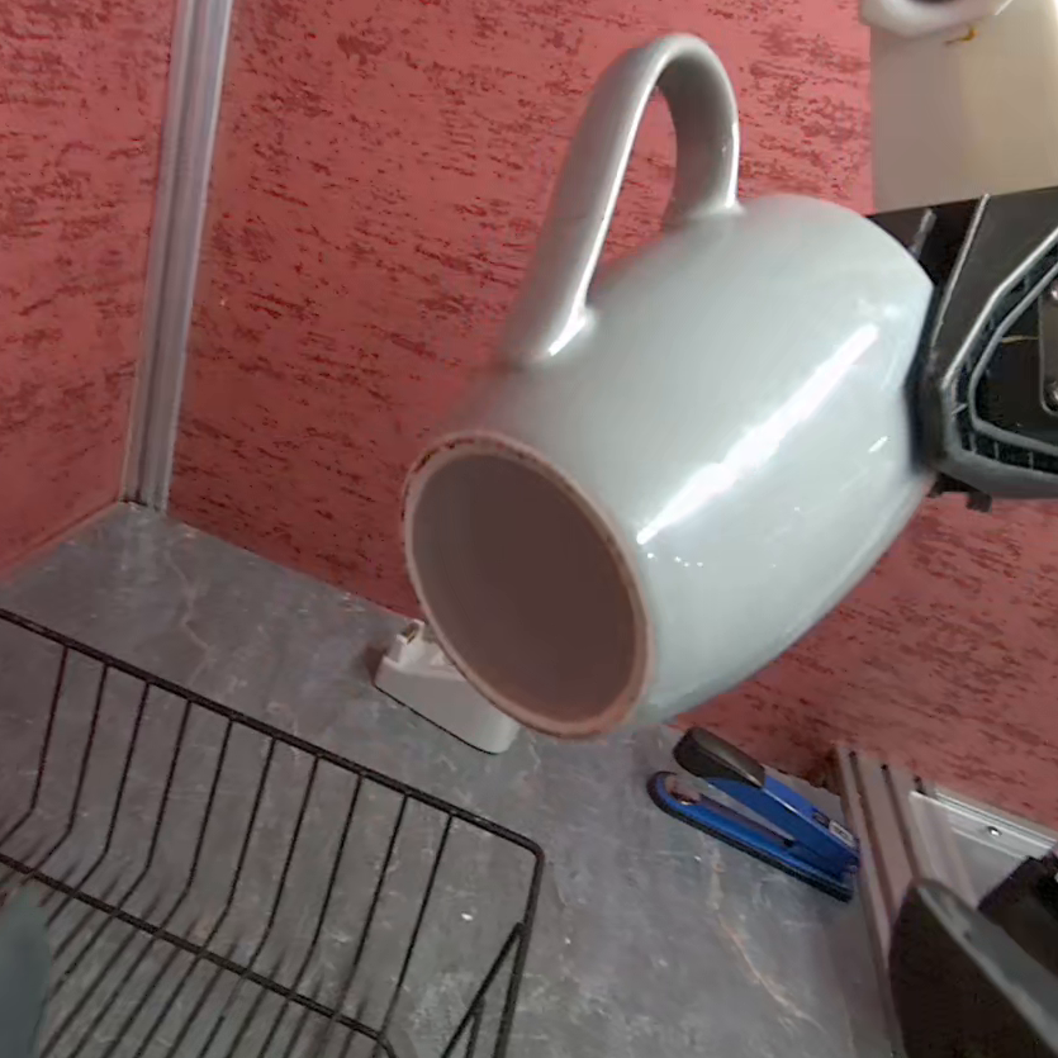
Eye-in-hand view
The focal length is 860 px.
Grasp planning: width of the mug near (673, 474)? Answer: 80 millimeters
Compare the depth of the rack near (285, 912) and the mug near (673, 474); which is closer to the camera? Answer: the mug
Need depth of the blue stapler near (783, 834) from the camera. Answer: 640 millimeters
